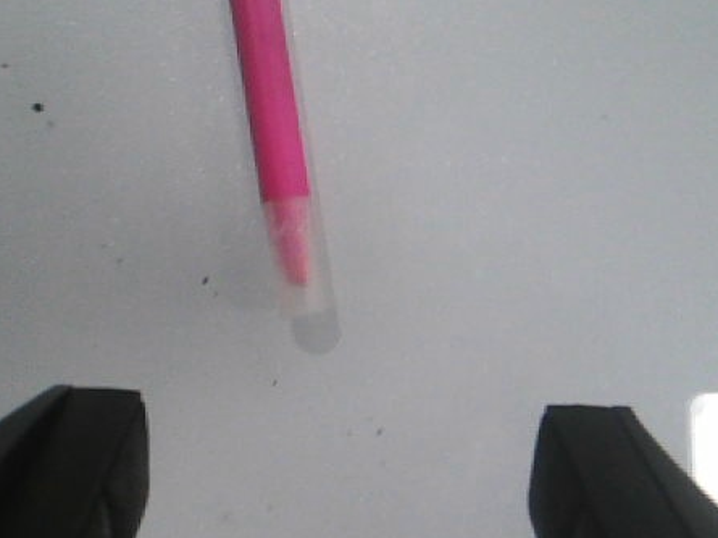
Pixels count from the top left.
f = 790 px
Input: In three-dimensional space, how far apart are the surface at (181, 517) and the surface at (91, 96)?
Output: 13.7 cm.
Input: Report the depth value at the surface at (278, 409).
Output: 24.7 cm.
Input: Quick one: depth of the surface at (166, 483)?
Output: 25.0 cm.
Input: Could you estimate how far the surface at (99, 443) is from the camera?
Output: 9.6 cm.
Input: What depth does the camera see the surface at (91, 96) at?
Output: 25.4 cm.
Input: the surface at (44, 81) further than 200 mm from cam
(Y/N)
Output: Y.
